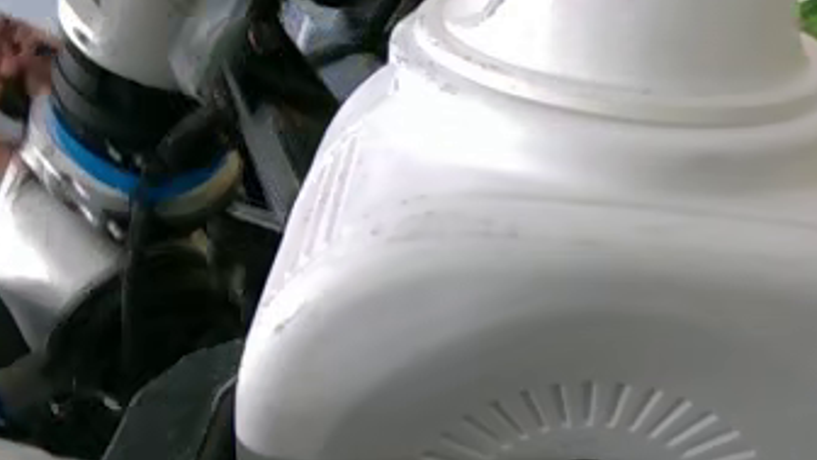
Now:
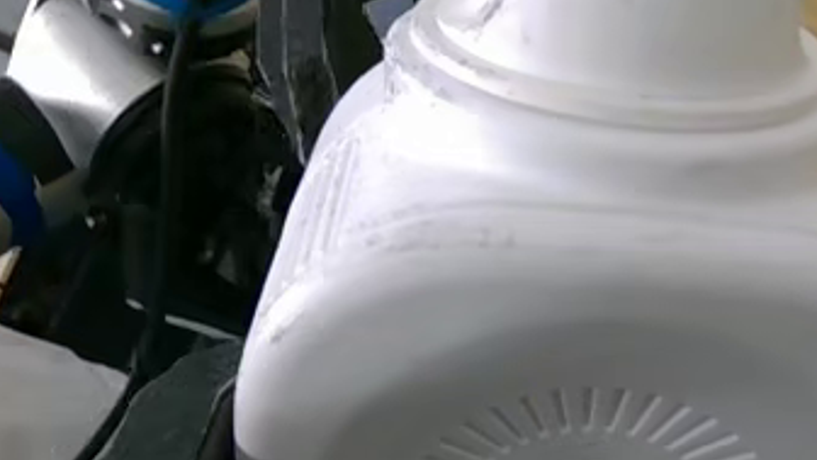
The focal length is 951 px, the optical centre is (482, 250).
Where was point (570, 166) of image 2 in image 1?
moved
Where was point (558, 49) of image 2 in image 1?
moved
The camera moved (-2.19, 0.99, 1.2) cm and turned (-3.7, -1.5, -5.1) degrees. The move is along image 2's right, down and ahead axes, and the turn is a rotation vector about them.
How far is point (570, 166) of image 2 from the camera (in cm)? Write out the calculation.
Match in image 1: it moved, so can't triangulate
Estimated depth ≈ 6.5 cm
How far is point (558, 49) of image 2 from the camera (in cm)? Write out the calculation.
Match in image 1: it moved, so can't triangulate
Estimated depth ≈ 6.6 cm
